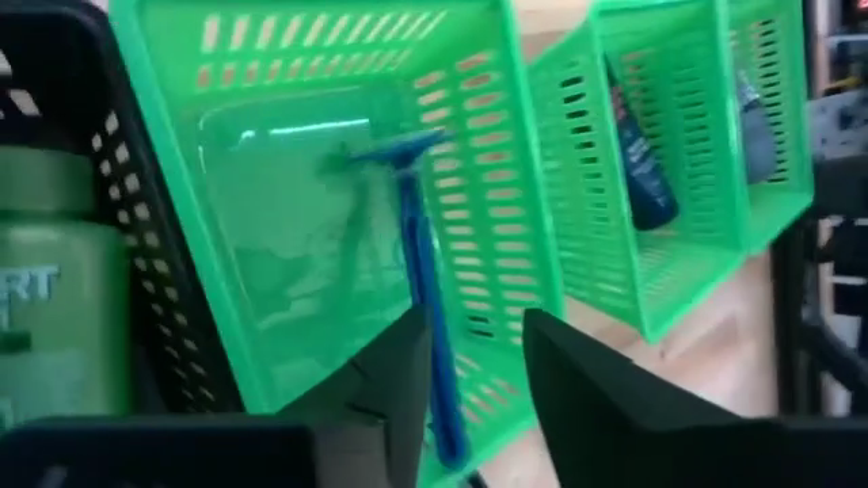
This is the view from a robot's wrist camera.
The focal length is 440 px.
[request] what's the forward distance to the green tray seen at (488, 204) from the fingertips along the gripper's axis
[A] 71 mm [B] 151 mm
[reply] [A]
